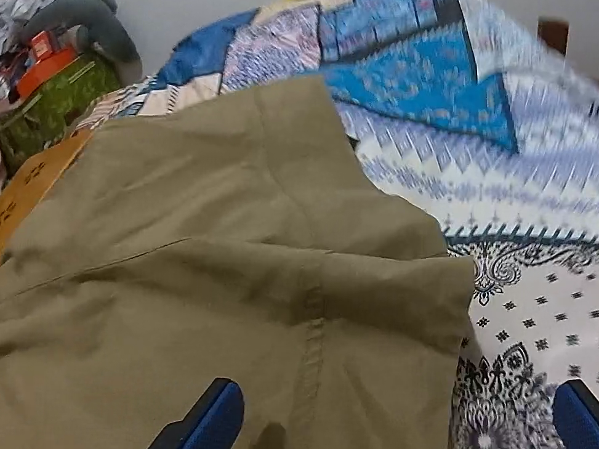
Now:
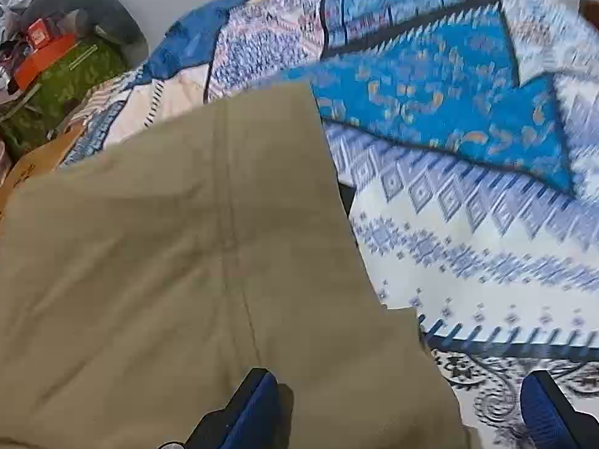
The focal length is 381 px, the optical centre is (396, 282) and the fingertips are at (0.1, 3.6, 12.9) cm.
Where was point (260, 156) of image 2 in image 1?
[293, 116]
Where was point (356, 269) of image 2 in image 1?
[363, 178]
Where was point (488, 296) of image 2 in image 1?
[453, 209]
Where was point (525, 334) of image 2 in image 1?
[481, 229]
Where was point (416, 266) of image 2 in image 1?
[402, 188]
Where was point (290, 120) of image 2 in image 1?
[312, 96]
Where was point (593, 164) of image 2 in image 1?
[531, 130]
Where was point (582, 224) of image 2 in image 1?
[523, 166]
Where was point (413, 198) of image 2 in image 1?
[398, 148]
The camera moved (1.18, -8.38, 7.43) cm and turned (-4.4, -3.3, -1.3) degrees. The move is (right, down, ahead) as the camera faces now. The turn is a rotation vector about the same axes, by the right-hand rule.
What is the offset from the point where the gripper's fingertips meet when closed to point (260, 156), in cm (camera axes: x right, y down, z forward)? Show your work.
Same point in image 1: (293, 116)
Lens distortion: too large to triangulate
Estimated depth ≈ 19.2 cm
Right of the camera ≈ -7.5 cm
Down from the camera ≈ -6.9 cm
Offset = (right, down, depth) - fingertips = (-7.5, -6.9, 19.2) - (0.1, 3.6, 12.9) = (-7.6, -10.5, 6.3) cm
If I closed now, would that point be between the fingertips? no
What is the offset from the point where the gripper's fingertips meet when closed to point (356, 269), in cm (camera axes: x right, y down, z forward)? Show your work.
Same point in image 1: (363, 178)
Lens distortion: small
Corrected for the turn = (363, 178) rotated by (4.4, 3.3, 1.3) degrees = (387, 146)
Disparity in y = 146 - 269 = -123 px
Pixels from centre = 146 - 282 = -136 px
Depth = (focal length * move down - pixels from centre * move ahead) / disparity = (381 * (-8.38) - (-136) * 7.43) / (-123) = (-3192.78 - (-1010.48)) / (-123) = -2182.3 / (-123) = 17.7 cm
Right of the camera = (x - centre x) * depth / focal length = (356 - 396) * 17.7 / 381 = -1.9 cm
Down from the camera = (y - centre y) * depth / focal length = (269 - 282) * 17.7 / 381 = -0.6 cm
Offset = (right, down, depth) - fingertips = (-1.9, -0.6, 17.7) - (0.1, 3.6, 12.9) = (-2.0, -4.2, 4.8) cm
If I closed now, would that point be between the fingertips? no
